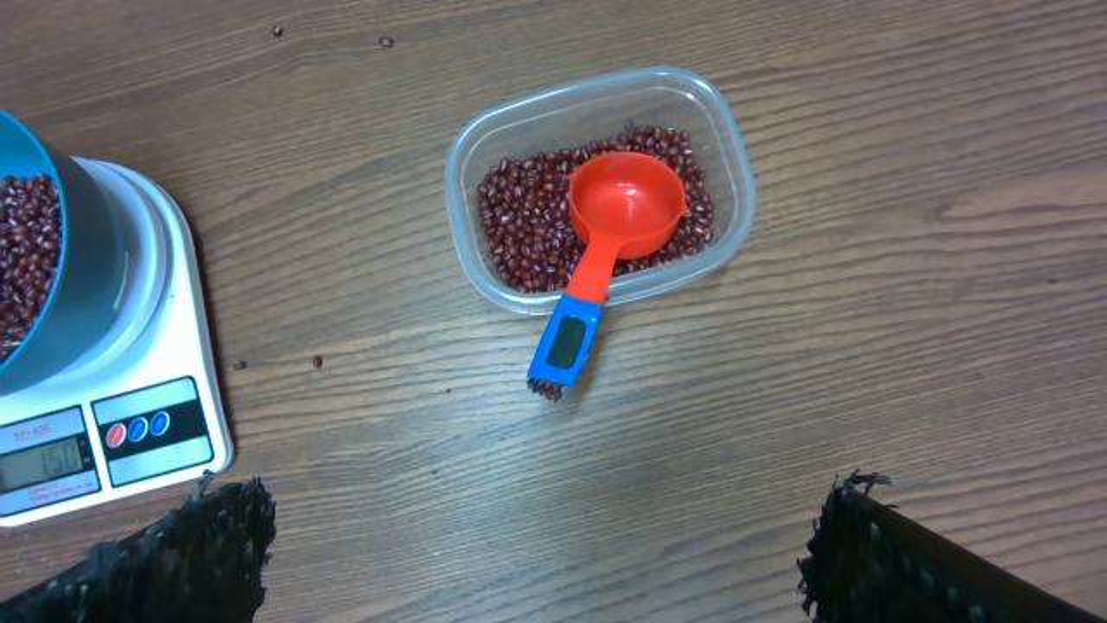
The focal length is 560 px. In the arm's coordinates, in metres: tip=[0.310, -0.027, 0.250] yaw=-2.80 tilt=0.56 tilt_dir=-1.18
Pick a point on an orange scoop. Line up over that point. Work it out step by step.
Orange scoop: at (627, 205)
Spot straight below the gripper: (563, 419)
Gap right in the image: about 0.037 m
Gap up in the image: about 0.128 m
Image right, in the arm's axes = (cos(yaw), sin(yaw)) = (cos(-2.80), sin(-2.80)) = (-0.942, -0.335)
Image up, in the arm's axes = (-sin(yaw), cos(yaw)) = (0.335, -0.942)
Move = gap right * image right + gap up * image up = 0.037 * (-0.942, -0.335) + 0.128 * (0.335, -0.942) = (0.008, -0.133) m
Goal = tip + move = (0.310, -0.027) + (0.008, -0.133) = (0.318, -0.160) m
Distance to move = sqrt(0.008^2 + (-0.133)^2) = 0.133 m
Lined up to begin with (within 0.02 m)? 0.133 >= 0.02, so no
